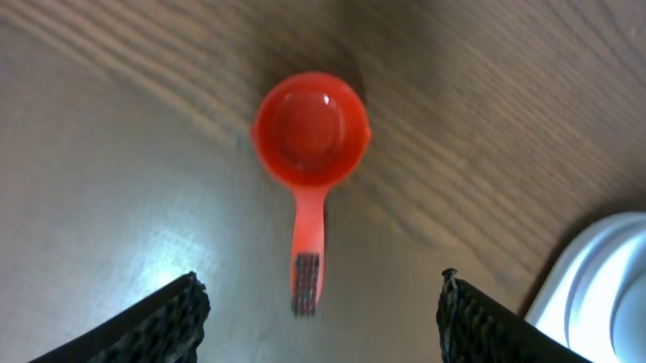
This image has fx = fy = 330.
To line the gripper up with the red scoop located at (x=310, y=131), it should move 0.9cm left and 1.0cm up.
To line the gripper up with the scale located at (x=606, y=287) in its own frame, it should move 20.1cm right and 9.8cm down.
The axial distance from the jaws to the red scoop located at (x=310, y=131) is 12.7cm.
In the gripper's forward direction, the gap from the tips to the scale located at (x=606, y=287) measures 10.4cm.
